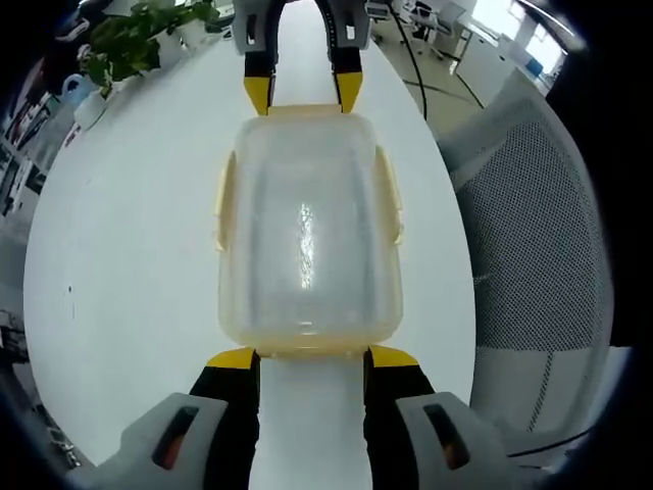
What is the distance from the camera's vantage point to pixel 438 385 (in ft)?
0.54

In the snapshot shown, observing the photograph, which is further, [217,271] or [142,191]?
[142,191]

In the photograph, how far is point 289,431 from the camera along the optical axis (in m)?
0.15

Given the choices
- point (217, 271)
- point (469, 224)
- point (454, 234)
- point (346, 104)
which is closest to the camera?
point (346, 104)

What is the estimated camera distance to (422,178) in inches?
8.91

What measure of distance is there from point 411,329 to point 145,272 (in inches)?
11.36

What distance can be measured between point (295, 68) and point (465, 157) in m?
0.31

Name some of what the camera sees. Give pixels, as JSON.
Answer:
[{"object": "plant", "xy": [134, 35]}, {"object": "mesh chair", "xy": [532, 235]}, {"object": "white table", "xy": [121, 264]}]

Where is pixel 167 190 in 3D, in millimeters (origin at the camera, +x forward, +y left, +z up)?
(211, 188, 69)

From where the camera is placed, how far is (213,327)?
174 millimetres

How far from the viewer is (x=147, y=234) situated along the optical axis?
0.20 m

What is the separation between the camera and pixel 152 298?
0.580 ft

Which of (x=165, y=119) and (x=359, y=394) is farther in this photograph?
(x=165, y=119)

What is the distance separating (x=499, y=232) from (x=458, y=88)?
2.53 meters

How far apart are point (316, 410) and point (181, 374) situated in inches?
5.56

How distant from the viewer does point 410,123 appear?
0.25m

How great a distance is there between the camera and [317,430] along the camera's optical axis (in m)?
0.15

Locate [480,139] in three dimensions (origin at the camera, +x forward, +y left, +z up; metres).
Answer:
(0.196, -0.204, 0.137)
